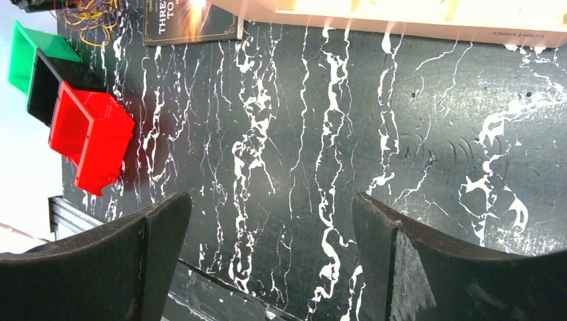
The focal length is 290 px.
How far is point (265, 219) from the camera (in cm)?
38.6
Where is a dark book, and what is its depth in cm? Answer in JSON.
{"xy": [182, 21], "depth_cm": 42.7}
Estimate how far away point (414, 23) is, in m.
0.241
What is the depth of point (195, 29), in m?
0.413
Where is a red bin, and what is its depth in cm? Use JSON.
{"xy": [91, 124], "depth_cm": 45.6}
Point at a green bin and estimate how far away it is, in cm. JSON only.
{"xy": [30, 39], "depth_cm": 55.7}
